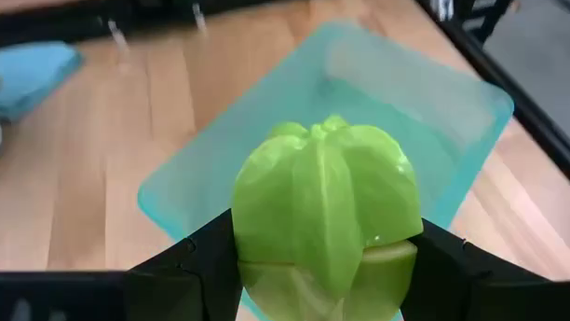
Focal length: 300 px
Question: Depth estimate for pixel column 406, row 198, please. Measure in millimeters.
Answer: 77 mm

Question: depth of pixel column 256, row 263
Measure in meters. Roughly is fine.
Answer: 0.08 m

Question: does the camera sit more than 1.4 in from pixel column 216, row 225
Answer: Yes

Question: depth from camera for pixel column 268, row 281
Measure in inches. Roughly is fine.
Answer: 3 in

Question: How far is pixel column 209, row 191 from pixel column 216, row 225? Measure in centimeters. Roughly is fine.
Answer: 20 cm

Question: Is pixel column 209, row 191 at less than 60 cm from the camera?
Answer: Yes

